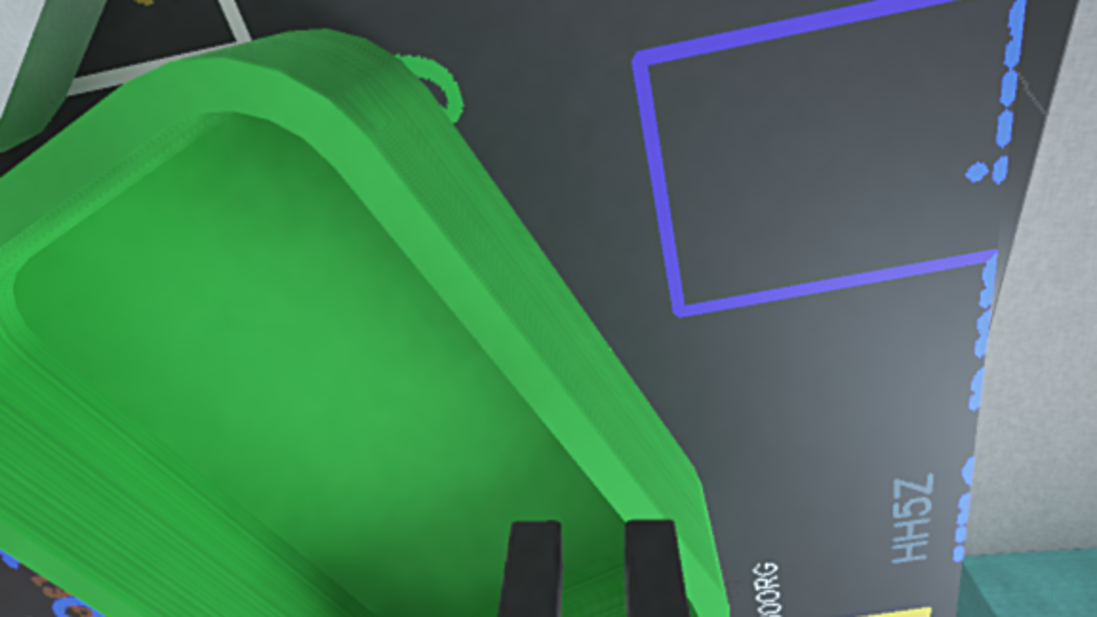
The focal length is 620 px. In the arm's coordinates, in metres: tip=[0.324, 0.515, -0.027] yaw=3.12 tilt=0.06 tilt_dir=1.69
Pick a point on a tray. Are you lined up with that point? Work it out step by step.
Tray: at (313, 397)
Spot straight below the gripper: (591, 469)
Error right in the picture ≈ -0.074 m
Error up in the picture ≈ -0.010 m (measured parallel to the ground, though from here the point appears above the landing spot)
Picture right, in the arm's axes = (cos(yaw), sin(yaw)) = (cos(3.12), sin(3.12)) = (-1.000, 0.022)
Picture up, in the arm's axes = (-sin(yaw), cos(yaw)) = (-0.022, -1.000)
Move = error right × picture right + error up × picture up = -0.074 × (-1.000, 0.022) + (-0.010) × (-0.022, -1.000) = (0.074, 0.008) m
Target = tip + move = (0.324, 0.515) + (0.074, 0.008) = (0.398, 0.523) m
Length of the move = √(0.074² + 0.008²) = 0.074 m
Lined up (within 0.02 m)? 0.074 ≥ 0.02, so no
